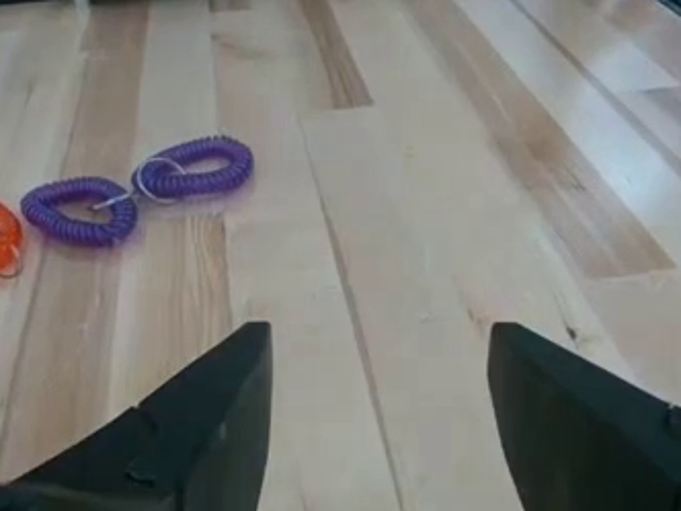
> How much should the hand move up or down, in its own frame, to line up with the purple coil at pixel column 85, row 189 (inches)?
1.2in down.
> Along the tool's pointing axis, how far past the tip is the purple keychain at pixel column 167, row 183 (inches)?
8.2in.
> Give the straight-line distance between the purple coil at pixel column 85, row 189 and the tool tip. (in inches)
9.5in.
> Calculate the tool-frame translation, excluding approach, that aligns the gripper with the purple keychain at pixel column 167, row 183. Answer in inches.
3.4in left / 1.1in down.
